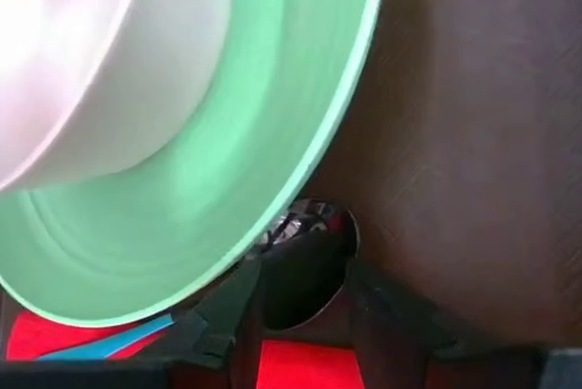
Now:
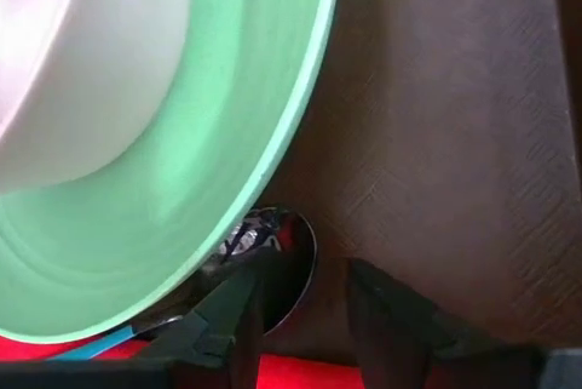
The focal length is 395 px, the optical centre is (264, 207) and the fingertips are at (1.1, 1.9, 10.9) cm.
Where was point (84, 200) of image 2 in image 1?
[121, 192]
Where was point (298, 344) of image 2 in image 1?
[336, 330]
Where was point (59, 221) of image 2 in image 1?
[98, 211]
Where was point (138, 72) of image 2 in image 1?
[181, 72]
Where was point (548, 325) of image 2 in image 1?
out of view
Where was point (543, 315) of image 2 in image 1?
out of view
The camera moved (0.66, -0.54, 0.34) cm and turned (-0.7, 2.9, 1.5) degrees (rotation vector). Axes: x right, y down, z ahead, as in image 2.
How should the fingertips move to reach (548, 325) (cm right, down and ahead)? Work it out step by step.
In image 1: out of view, so can't triangulate
Estimated depth ≈ 10.3 cm
Right of the camera = (x − centre x) × depth / focal length = (548 − 264) × 10.3 / 395 = 7.4 cm
Down from the camera = (y − centre y) × depth / focal length = (325 − 207) × 10.3 / 395 = 3.1 cm
From the fingertips = (right, down, depth) − fingertips = (7.4, 3.1, 10.3) − (1.1, 1.9, 10.9) = (6.3, 1.2, -0.6) cm
Between the fingers? no
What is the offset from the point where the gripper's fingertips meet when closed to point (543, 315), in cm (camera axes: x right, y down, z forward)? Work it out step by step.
In image 1: out of view, so can't triangulate
Estimated depth ≈ 10.4 cm
Right of the camera = (x − centre x) × depth / focal length = (543 − 264) × 10.4 / 395 = 7.3 cm
Down from the camera = (y − centre y) × depth / focal length = (315 − 207) × 10.4 / 395 = 2.8 cm
From the fingertips = (right, down, depth) − fingertips = (7.3, 2.8, 10.4) − (1.1, 1.9, 10.9) = (6.2, 0.9, -0.5) cm
Between the fingers? no
